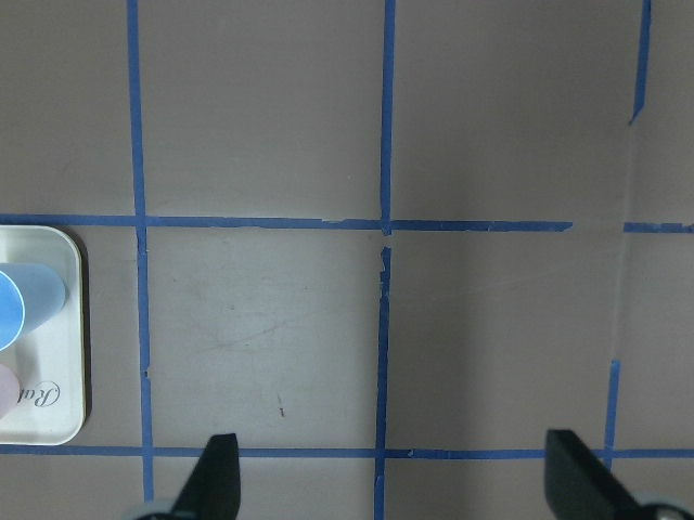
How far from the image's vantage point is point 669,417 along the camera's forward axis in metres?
0.527

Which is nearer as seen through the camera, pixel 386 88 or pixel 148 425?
pixel 386 88

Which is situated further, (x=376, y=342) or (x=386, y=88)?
(x=376, y=342)

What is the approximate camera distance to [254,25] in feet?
1.542

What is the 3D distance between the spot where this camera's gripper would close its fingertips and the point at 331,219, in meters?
0.349

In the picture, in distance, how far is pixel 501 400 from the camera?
52.1cm

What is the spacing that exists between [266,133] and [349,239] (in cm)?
13.0

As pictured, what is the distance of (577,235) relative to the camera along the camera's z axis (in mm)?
500

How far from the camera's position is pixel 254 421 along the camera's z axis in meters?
0.519

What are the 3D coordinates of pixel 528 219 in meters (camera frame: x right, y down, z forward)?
(0.175, -0.039, 0.497)

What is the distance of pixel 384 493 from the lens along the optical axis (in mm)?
532

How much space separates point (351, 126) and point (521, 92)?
0.544ft

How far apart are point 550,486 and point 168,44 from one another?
0.481 m

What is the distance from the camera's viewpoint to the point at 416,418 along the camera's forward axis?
522 millimetres

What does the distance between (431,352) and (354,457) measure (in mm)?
138

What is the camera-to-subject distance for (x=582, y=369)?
0.518 m

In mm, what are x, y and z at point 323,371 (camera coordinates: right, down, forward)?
(-29, 115, 514)

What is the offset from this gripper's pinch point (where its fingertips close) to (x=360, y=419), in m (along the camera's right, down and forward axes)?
(-0.003, 0.109, 0.360)

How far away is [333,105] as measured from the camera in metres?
0.480

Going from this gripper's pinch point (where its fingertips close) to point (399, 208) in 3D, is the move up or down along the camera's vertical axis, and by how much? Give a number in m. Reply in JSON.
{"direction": "up", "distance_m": 0.108}

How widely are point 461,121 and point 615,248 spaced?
0.201m

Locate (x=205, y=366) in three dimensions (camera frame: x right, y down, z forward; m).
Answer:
(-0.149, 0.110, 0.511)

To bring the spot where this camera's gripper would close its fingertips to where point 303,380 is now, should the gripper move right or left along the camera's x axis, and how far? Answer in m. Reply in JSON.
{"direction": "left", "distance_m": 0.062}

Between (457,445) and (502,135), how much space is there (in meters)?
0.320
